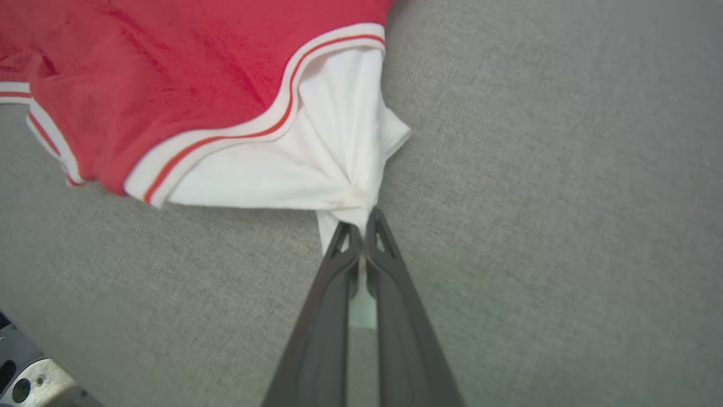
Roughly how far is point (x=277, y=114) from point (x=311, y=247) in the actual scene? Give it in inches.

Around 2.8 in.

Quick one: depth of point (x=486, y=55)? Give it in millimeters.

Approximately 170 mm.

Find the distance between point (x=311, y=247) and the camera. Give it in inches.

I'd estimate 5.4 in.

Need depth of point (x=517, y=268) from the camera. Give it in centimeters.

I'd estimate 13.5 cm.

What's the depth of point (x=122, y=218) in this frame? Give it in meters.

Close to 0.146 m.

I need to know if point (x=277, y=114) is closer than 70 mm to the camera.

No.

